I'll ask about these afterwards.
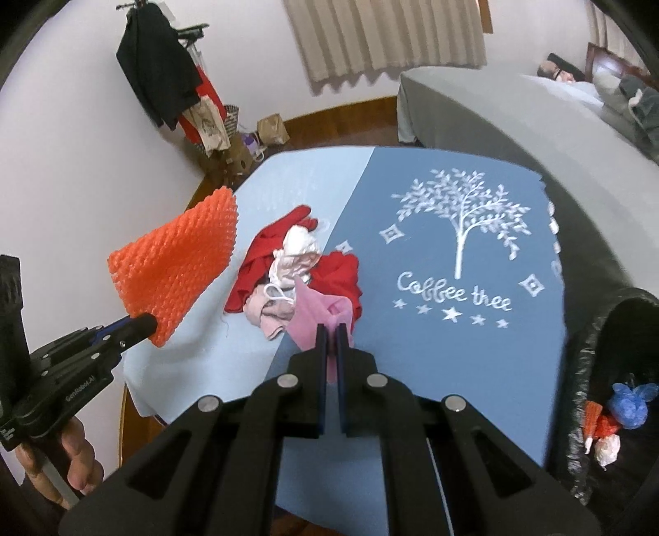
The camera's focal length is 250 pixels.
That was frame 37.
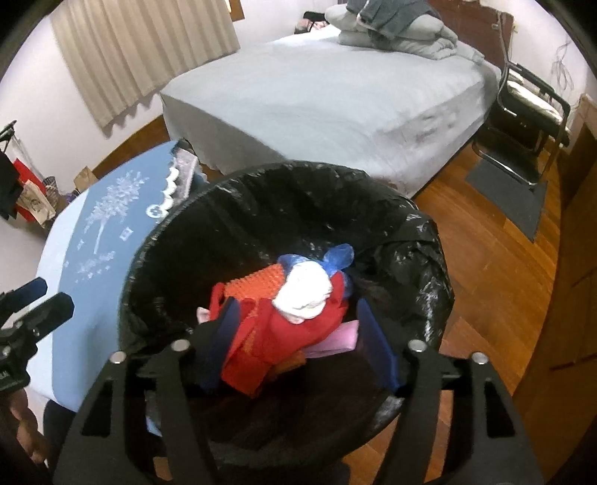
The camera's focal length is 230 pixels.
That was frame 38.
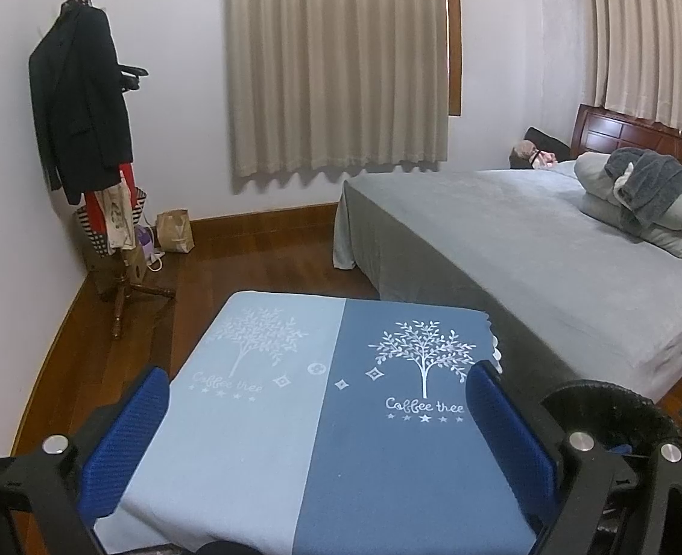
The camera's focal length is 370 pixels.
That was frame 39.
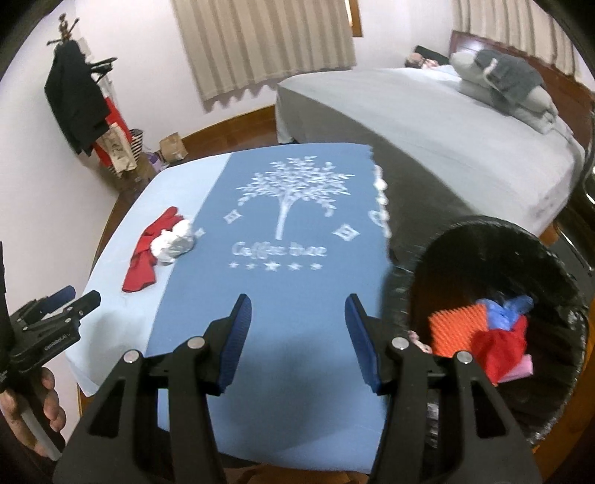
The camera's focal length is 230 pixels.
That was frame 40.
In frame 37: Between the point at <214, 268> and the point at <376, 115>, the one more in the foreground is the point at <214, 268>.
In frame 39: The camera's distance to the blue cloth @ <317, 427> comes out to 540 mm.
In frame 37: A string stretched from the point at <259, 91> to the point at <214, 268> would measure 2088 mm.
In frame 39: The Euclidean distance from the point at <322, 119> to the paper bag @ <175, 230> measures 1185 mm.
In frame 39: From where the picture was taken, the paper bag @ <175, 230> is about 2164 mm away.
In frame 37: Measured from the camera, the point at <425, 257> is 282 mm away.
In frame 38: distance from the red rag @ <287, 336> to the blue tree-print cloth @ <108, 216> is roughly 411 mm
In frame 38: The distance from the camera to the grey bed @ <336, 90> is 519 mm.
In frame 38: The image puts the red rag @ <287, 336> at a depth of 247 mm.
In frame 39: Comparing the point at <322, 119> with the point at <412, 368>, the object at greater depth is the point at <322, 119>.
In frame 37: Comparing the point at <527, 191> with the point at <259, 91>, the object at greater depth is the point at <259, 91>.
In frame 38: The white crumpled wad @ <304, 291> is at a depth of 254 mm.
